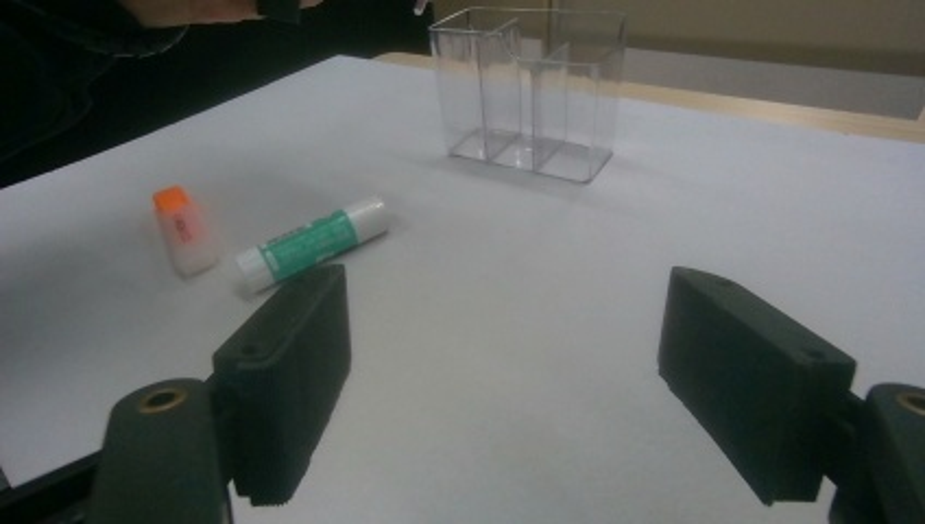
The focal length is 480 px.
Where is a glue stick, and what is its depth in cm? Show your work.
Position in the image: (339, 232)
Endpoints: (246, 273), (382, 210)
Apparent size = √((382 − 246)² + (273 − 210)²) = 150 px
Actual size ≈ 9.1 cm
Distance from the camera = focal length × actual size / apparent size = 480 × 9.1 / 150 = 29.1 cm
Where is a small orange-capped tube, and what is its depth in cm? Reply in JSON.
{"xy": [188, 239], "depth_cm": 32.1}
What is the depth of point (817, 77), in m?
1.373
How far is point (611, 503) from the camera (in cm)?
17.8
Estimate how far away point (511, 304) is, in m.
0.262
